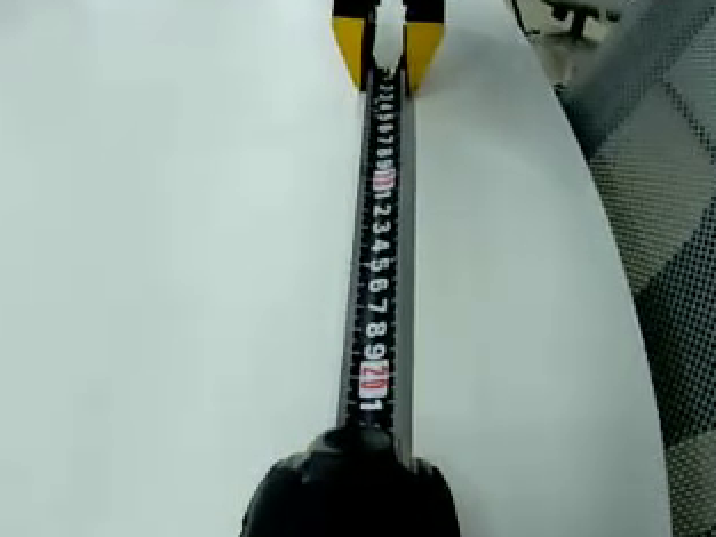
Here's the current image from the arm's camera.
Which is nearer to us in this shot, the surface at (65,85) or the surface at (140,337)? the surface at (140,337)
Depth reading at the surface at (287,257)? No need to be exact. 22 centimetres
What is the depth value of the surface at (305,337)? No need to be exact. 19 centimetres
